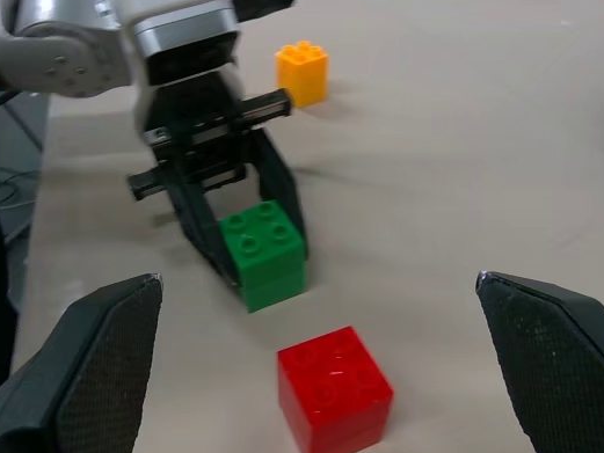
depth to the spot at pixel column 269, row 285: 20.5 cm
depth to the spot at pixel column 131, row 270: 23.2 cm
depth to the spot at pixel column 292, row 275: 20.8 cm
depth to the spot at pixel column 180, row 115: 21.8 cm
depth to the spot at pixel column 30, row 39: 23.2 cm
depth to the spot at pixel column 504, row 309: 9.2 cm
